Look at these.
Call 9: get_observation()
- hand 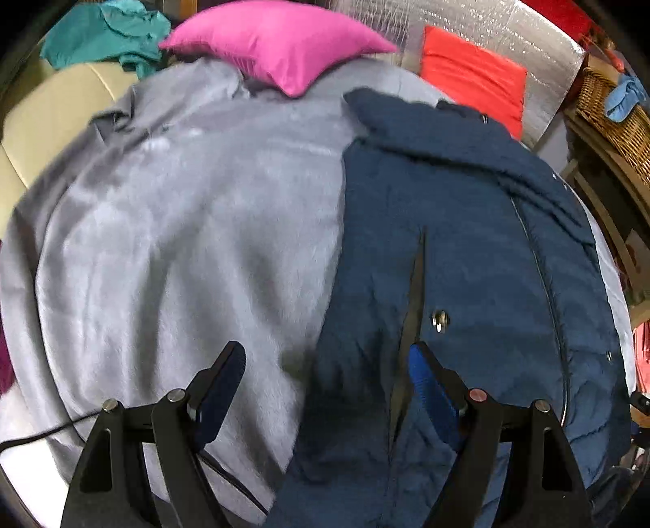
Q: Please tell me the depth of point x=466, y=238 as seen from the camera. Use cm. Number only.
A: 19.9
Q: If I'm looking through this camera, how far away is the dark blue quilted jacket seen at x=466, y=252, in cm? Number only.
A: 18.9
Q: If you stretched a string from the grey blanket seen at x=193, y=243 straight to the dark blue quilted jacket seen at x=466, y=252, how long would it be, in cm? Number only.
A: 22.7
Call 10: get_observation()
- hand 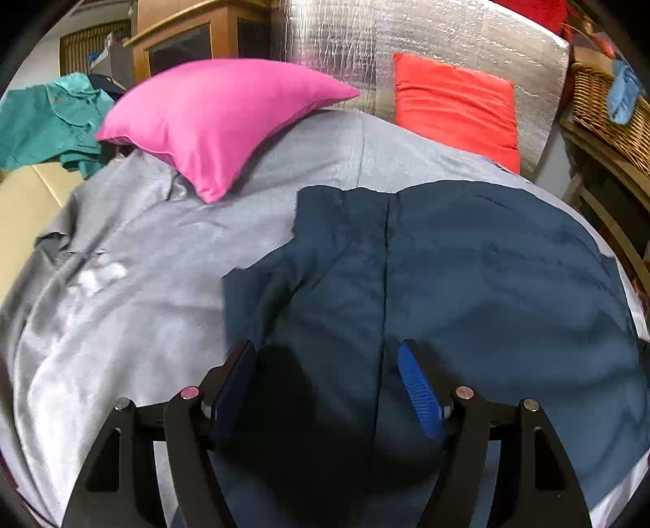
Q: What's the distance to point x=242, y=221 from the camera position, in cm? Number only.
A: 27.8
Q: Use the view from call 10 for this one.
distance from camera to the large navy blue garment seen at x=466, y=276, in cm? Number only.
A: 12.8
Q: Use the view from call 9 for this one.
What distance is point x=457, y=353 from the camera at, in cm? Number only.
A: 14.0
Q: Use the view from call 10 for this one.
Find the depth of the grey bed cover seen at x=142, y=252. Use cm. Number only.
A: 24.9
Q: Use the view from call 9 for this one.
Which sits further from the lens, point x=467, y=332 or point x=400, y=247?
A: point x=400, y=247
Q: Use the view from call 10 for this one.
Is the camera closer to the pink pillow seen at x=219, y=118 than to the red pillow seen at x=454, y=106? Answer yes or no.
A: yes
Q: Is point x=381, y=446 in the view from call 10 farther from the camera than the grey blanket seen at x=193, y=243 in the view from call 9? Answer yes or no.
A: no
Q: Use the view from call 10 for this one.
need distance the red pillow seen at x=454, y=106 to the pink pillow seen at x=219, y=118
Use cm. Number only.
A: 61.0
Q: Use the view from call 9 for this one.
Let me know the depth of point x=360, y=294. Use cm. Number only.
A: 15.5
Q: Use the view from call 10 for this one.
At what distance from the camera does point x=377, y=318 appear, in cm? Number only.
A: 12.4
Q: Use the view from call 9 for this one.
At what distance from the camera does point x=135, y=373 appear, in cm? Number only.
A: 12.8
